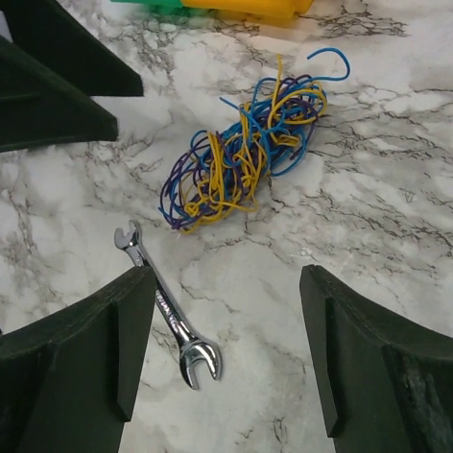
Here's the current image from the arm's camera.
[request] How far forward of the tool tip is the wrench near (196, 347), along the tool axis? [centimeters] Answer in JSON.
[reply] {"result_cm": 1.6}
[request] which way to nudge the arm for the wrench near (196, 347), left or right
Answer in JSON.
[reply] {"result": "left"}
